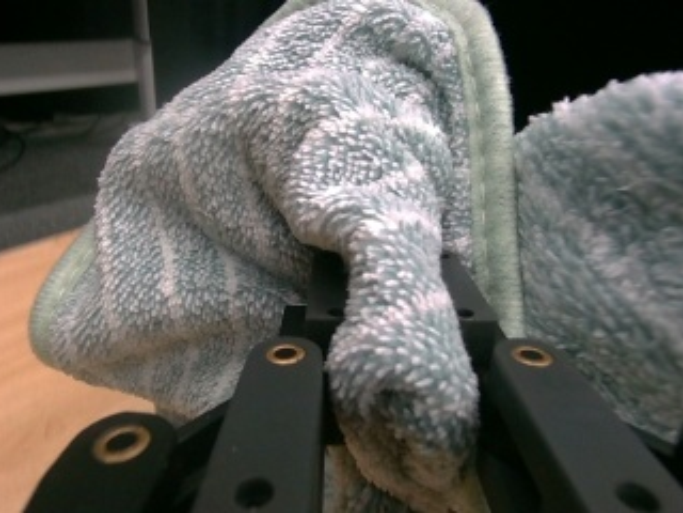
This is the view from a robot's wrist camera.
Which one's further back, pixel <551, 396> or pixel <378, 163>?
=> Pixel <378, 163>
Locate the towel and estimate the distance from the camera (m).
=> <395, 353>, 0.070m
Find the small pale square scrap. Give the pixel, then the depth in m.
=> Can't see any small pale square scrap
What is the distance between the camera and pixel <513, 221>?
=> Approx. 0.114m
